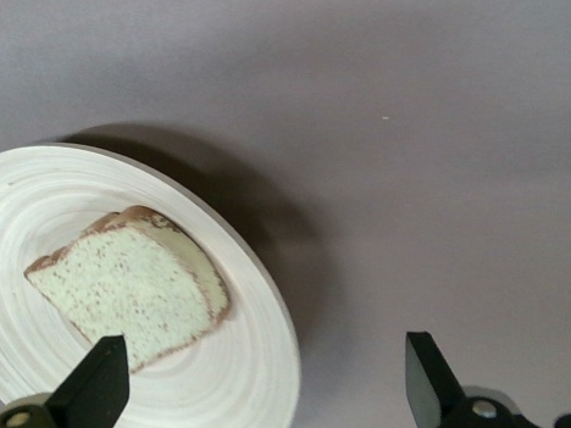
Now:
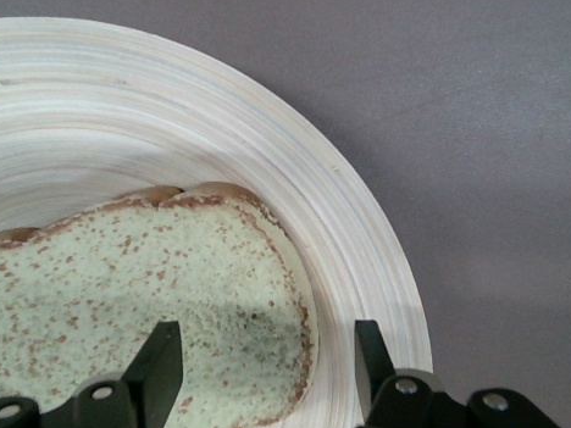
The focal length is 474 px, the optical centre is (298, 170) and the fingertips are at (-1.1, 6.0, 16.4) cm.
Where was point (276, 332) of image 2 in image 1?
[185, 286]
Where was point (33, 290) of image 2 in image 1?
[74, 282]
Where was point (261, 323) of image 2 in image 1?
[176, 283]
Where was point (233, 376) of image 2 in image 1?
[179, 311]
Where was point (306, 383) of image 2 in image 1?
[213, 310]
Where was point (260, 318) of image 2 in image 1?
[174, 280]
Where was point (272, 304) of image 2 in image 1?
[176, 272]
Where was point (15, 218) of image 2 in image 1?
[58, 243]
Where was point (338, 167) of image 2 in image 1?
[175, 187]
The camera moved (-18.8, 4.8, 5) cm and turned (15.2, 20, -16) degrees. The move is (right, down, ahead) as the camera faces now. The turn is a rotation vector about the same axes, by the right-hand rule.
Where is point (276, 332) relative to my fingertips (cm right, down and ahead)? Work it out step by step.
Match in image 1: (185, 286)
Lens distortion: small
Without the rotation = (185, 286) rotated by (-15.2, -20, 16) degrees = (-100, 393)
Parallax in x = -100 - 276 = -376 px
Pixels from centre = -100 - 298 = -398 px
Depth = (focal length * move right - pixels from centre * move ahead) / parallax = (474 * (-18.8) - (-398) * 5) / (-376) = (-8911.2 - (-1990)) / (-376) = -6921.2 / (-376) = 18.4 cm
Right of the camera = (x - centre x) * depth / focal length = (276 - 298) * 18.4 / 474 = -0.9 cm
Down from the camera = (y - centre y) * depth / focal length = (332 - 170) * 18.4 / 474 = 6.3 cm
From the fingertips = (right, down, depth) - fingertips = (-0.9, 6.3, 18.4) - (-1.1, 6.0, 16.4) = (0.2, 0.3, 2.0) cm
Between the fingers? no
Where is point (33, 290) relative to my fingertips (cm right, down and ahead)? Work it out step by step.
Match in image 1: (74, 282)
Lens distortion: small
Without the rotation = (74, 282) rotated by (-15.2, -20, 16) degrees = (-281, 359)
Parallax in x = -281 - 33 = -314 px
Pixels from centre = -281 - 298 = -579 px
Depth = (focal length * move right - pixels from centre * move ahead) / parallax = (474 * (-18.8) - (-579) * 5) / (-314) = (-8911.2 - (-2895)) / (-314) = -6016.2 / (-314) = 19.2 cm
Right of the camera = (x - centre x) * depth / focal length = (33 - 298) * 19.2 / 474 = -10.7 cm
Down from the camera = (y - centre y) * depth / focal length = (290 - 170) * 19.2 / 474 = 4.9 cm
From the fingertips = (right, down, depth) - fingertips = (-10.7, 4.9, 19.2) - (-1.1, 6.0, 16.4) = (-9.6, -1.1, 2.8) cm
Between the fingers? no
